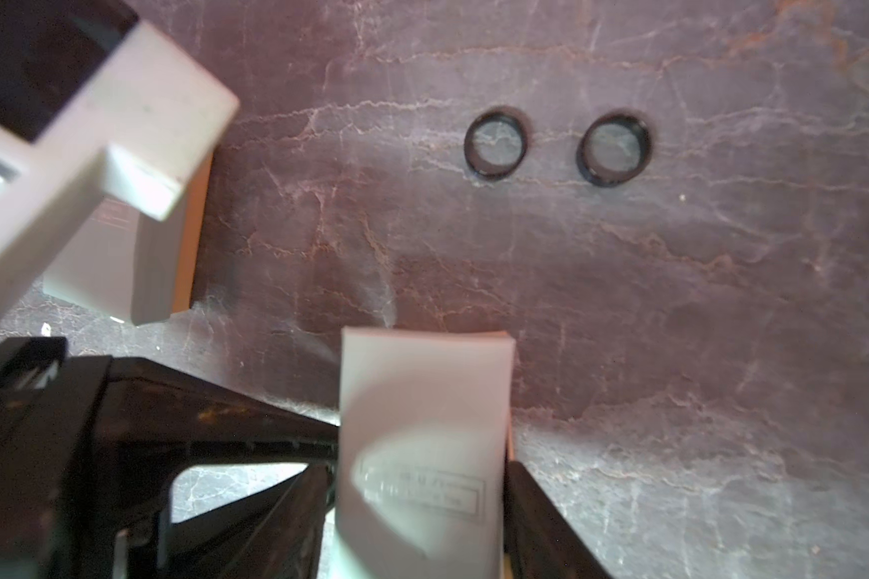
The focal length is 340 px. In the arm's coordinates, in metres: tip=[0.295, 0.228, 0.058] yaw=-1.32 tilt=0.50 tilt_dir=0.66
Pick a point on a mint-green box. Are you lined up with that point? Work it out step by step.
Mint-green box: at (423, 467)
Spot straight below the gripper: (409, 485)
Offset right in the image: about 0.004 m
Offset up in the image: about 0.007 m
Image right, in the arm's axes = (cos(yaw), sin(yaw)) = (cos(-1.32), sin(-1.32)) = (0.248, -0.969)
Image up, in the arm's axes = (-sin(yaw), cos(yaw)) = (0.969, 0.248)
Move = offset right * image right + offset up * image up = 0.004 * (0.248, -0.969) + 0.007 * (0.969, 0.248) = (0.008, -0.002) m
New position = tip + move = (0.295, 0.228) + (0.008, -0.002) = (0.303, 0.226) m
Distance to move = sqrt(0.008^2 + (-0.002)^2) = 0.008 m
Lined up (within 0.02 m)? 0.008 < 0.02, so yes
